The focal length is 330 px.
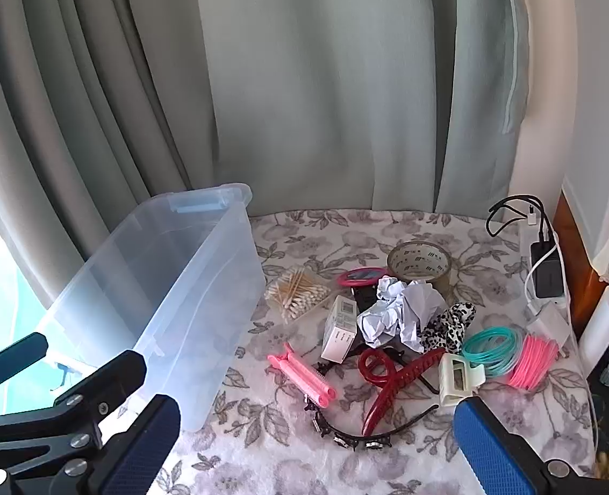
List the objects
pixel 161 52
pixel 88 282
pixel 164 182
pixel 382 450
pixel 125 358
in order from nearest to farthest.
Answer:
pixel 125 358 → pixel 382 450 → pixel 88 282 → pixel 161 52 → pixel 164 182

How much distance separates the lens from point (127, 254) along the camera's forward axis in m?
0.434

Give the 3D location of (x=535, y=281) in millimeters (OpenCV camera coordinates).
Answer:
(282, 31, 332)

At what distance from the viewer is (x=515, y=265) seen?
423 millimetres

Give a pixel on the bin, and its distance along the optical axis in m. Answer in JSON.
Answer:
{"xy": [201, 298], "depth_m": 0.326}

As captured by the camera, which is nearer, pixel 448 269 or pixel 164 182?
pixel 448 269

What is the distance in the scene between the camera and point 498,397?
27.9 cm

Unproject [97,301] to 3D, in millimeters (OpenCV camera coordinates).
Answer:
(-281, 61, 378)

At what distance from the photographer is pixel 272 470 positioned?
27.3 cm

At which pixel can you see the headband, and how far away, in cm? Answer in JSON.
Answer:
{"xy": [362, 440], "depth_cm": 27.6}

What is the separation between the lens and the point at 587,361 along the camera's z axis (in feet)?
0.907

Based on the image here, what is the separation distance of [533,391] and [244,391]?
13.19 inches

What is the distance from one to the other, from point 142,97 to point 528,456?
0.630 meters

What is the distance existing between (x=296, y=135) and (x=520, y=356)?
438 mm

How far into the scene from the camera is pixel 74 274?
0.372m

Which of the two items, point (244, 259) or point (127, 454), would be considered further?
point (244, 259)

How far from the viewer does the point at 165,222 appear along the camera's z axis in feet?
1.579

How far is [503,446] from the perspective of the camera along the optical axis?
0.066 metres

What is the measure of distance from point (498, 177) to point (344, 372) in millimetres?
392
